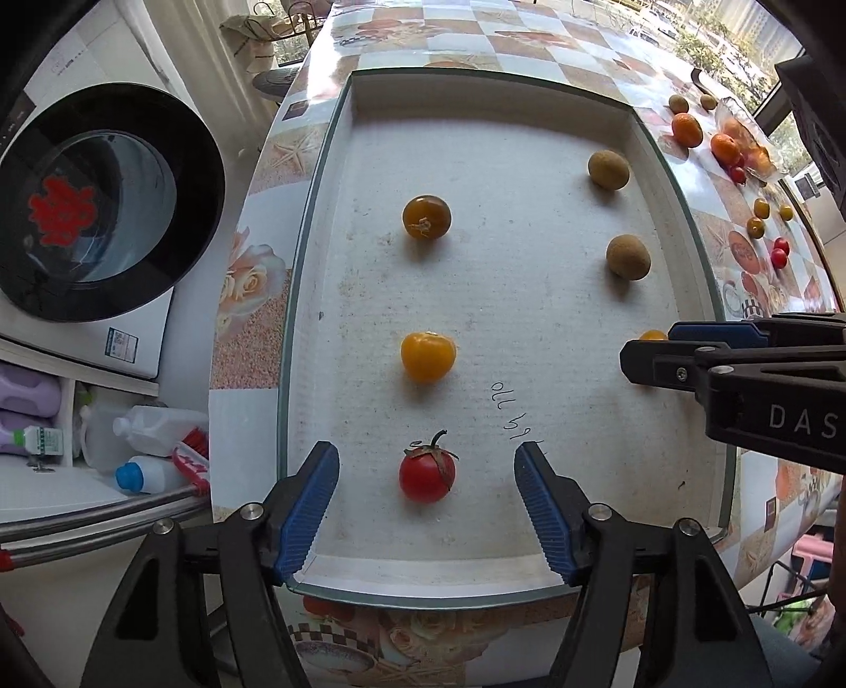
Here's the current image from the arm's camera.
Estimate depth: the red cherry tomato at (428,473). About 0.118 m.
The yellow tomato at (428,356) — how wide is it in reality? About 0.022 m.
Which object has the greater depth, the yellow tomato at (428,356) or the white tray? The white tray.
